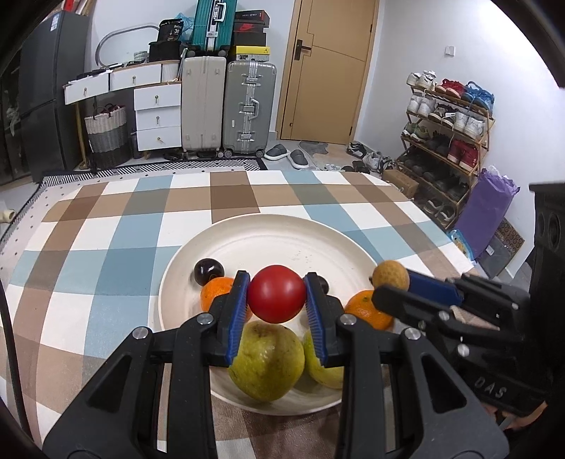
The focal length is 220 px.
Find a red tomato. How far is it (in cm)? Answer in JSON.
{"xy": [276, 293], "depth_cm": 10.3}
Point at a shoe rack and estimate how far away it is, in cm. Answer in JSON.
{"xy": [445, 141], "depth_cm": 107.4}
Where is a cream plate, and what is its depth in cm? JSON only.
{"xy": [283, 233], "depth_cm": 24.1}
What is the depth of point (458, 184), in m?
1.074
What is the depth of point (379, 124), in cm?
187.9
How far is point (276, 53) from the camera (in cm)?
148.7
